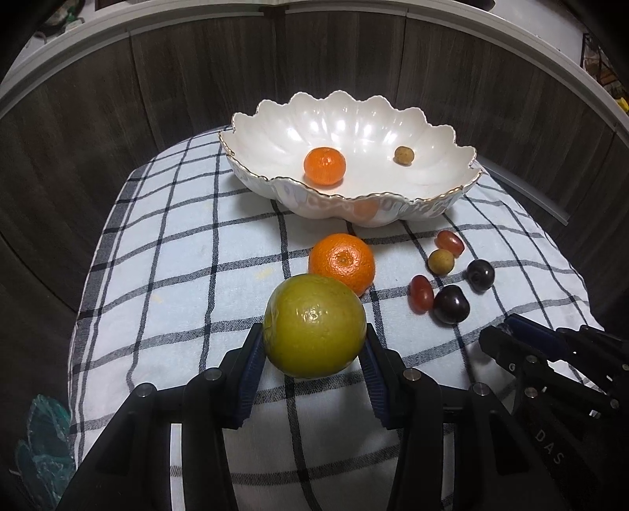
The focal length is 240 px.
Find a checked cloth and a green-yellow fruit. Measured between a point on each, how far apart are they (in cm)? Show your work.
Checked cloth: at (193, 254), depth: about 19.8 cm
Green-yellow fruit: at (315, 323), depth: about 8.6 cm
Offset in the image plane: about 11.2 cm
Depth offset = 19.8 - 8.6 = 11.2 cm
Straight-line distance = sqrt(offset in the image plane^2 + depth offset^2) = sqrt(11.2^2 + 11.2^2) = 15.8 cm
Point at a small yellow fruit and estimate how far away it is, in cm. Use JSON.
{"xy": [442, 260], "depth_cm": 17.7}
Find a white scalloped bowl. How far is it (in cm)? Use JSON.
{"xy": [267, 146], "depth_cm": 27.8}
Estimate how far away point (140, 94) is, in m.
0.300
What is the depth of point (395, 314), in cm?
16.7
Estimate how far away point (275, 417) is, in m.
0.123
